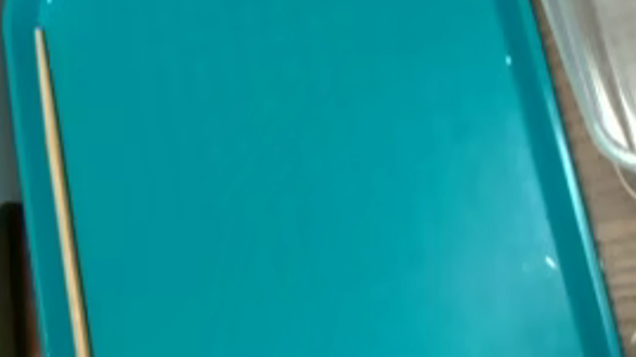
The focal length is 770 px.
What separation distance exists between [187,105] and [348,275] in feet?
0.442

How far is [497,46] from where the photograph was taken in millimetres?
363

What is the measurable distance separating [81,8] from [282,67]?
146mm

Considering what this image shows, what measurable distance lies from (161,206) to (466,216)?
17.2cm

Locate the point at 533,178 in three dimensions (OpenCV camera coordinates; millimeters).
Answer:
(99, 0, 349)

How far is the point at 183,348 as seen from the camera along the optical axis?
41.6cm

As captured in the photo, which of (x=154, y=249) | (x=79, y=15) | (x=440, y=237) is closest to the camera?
(x=440, y=237)

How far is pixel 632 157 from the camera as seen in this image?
0.963 ft

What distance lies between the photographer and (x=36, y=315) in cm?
44.7

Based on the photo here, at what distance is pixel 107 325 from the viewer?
0.438 m

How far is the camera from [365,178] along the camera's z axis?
383mm

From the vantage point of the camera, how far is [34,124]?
1.533 feet

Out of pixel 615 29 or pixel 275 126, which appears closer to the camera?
pixel 615 29

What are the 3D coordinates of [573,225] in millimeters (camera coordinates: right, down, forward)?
(112, 21, 332)

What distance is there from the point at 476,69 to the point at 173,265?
0.193m

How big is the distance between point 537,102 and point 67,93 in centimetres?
28.0

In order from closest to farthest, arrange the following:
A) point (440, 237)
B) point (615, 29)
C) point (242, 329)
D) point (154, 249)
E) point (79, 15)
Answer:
point (615, 29) < point (440, 237) < point (242, 329) < point (154, 249) < point (79, 15)

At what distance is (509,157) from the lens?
1.164ft

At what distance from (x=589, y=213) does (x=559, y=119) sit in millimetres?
44

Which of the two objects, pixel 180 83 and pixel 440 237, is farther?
pixel 180 83

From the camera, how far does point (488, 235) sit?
0.355 meters

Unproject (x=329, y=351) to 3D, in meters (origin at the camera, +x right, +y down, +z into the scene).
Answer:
(0.006, 0.086, 0.380)
